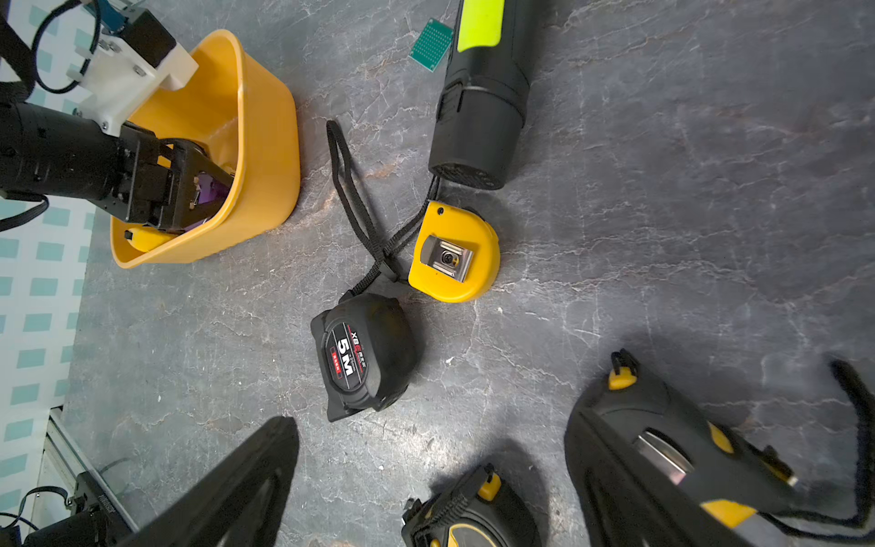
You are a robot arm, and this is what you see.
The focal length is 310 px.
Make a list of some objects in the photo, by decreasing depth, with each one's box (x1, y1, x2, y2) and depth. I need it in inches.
1. yellow plastic bin: [110, 30, 300, 268], 9.3 in
2. green perforated board: [409, 18, 453, 72], 9.3 in
3. black tape measure: [311, 120, 439, 422], 7.4 in
4. yellow tape measure: [408, 201, 500, 303], 7.3 in
5. black tape measure: [401, 464, 542, 547], 6.3 in
6. black flashlight: [429, 0, 539, 190], 6.2 in

